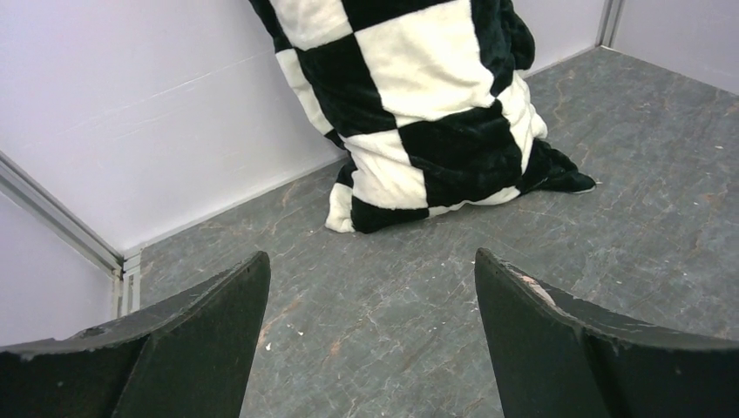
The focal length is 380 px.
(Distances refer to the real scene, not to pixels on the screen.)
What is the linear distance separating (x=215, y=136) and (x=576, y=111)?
2.242ft

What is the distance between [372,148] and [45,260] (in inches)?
20.79

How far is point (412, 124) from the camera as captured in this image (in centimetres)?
50.8

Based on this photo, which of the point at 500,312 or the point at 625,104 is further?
the point at 625,104

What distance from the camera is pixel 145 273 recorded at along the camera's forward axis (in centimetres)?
65.6

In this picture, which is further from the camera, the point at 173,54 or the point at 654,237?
the point at 173,54

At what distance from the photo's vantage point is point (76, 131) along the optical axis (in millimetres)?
574

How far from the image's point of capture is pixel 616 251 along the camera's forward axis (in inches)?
20.25

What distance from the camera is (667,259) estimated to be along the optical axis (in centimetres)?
49.2

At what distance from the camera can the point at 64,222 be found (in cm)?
62.5

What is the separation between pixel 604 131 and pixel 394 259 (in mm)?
459

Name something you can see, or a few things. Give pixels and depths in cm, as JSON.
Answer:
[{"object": "cloth", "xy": [419, 104], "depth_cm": 50.0}]

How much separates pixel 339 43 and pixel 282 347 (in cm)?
40.8

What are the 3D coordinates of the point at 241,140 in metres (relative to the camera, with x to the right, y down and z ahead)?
(-0.245, -0.128, 0.690)

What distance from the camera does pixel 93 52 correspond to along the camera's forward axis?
52.5cm

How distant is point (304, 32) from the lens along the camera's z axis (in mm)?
485

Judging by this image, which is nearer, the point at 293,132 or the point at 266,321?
the point at 266,321

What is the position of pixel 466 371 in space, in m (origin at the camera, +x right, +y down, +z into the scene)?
(0.109, 0.192, 0.446)
